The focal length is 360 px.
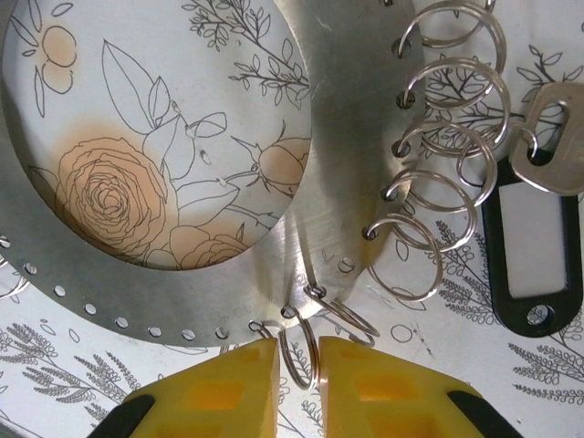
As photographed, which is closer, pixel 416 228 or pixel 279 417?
pixel 416 228

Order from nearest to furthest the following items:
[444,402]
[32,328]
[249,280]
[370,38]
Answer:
[444,402], [370,38], [249,280], [32,328]

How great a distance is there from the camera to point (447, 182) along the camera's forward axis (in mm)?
90

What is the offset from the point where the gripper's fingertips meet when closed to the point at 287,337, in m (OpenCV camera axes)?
(-0.003, 0.001, 0.017)

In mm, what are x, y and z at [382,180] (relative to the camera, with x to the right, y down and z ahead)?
(22, -10, 91)

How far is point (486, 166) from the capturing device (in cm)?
8.8

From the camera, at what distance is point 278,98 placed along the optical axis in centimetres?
9.2

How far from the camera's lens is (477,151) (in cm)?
8.7

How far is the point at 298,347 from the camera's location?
0.11m

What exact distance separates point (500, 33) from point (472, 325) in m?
0.07

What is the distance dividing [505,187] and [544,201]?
0.40 inches

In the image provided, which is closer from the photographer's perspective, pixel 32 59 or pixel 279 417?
pixel 32 59

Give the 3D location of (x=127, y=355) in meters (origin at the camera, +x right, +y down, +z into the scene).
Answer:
(-0.058, 0.047, 0.122)

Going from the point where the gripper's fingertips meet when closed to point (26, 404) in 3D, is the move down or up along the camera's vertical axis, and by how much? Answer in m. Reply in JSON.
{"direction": "down", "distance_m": 0.037}

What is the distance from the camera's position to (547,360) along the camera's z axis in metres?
0.10

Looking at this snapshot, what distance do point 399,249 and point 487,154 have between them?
0.03 metres

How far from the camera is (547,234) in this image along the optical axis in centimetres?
9.0

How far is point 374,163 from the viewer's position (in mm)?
90

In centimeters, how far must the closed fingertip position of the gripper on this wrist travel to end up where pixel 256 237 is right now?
3.4

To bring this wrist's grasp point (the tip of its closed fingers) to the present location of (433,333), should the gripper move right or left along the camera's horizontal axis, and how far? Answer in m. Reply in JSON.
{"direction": "right", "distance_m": 0.039}

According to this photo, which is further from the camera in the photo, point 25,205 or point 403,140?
point 25,205

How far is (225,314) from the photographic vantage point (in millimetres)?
110

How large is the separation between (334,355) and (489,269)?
49 mm

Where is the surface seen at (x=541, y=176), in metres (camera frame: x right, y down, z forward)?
(0.060, -0.010, 0.086)

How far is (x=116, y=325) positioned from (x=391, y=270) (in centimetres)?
9.1

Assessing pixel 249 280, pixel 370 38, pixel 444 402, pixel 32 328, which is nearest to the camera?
pixel 444 402

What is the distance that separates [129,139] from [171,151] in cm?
1.3
